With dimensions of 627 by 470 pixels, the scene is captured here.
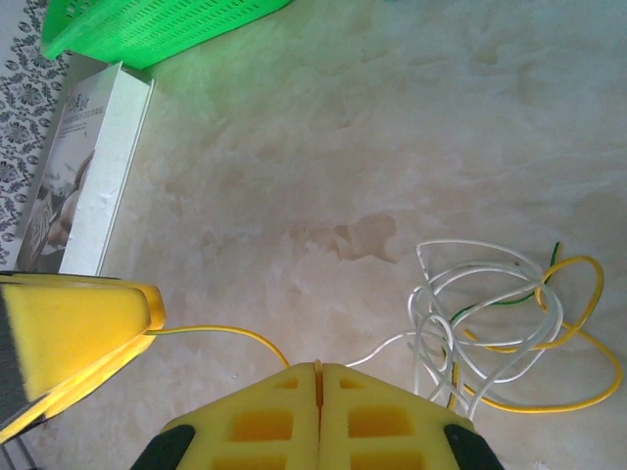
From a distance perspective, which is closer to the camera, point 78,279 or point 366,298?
point 78,279

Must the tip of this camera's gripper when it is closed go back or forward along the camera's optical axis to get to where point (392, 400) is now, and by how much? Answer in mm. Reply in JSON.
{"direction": "back", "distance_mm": 22}

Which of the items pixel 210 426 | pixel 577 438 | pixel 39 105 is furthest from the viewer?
pixel 39 105

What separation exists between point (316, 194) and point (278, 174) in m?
0.04

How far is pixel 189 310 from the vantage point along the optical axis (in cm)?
30.1

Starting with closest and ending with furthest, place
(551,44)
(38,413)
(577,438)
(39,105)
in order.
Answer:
(38,413) → (577,438) → (551,44) → (39,105)

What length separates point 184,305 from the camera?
1.008ft

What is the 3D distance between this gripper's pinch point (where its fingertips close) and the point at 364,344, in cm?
11.0

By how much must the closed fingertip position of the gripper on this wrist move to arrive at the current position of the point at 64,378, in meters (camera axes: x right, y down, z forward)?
(-0.074, 0.006, 0.019)

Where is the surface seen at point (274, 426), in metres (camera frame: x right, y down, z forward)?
(-0.007, 0.035, 0.071)

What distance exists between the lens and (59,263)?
39.6 cm

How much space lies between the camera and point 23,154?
56.1 cm

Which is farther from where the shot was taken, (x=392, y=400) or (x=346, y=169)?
(x=346, y=169)

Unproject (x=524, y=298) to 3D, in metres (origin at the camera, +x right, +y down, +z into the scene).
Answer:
(0.087, 0.024, 0.157)

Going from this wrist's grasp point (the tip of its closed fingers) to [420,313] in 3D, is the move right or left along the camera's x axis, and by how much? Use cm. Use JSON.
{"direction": "right", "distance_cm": 5.0}

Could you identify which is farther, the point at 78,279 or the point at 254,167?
the point at 254,167

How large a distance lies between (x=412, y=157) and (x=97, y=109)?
38.4cm

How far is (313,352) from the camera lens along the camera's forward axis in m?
0.22

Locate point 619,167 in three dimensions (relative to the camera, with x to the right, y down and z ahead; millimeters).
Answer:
(118, -27, 147)

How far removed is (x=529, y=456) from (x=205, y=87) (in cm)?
36.9

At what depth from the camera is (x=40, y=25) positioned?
22.14 inches

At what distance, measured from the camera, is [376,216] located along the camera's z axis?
0.21m

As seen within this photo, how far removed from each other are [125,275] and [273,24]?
0.891 ft

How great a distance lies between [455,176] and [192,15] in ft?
0.88

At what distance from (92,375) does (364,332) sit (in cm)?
12.4

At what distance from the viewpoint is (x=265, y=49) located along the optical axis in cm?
31.7

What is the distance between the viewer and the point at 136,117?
0.43m
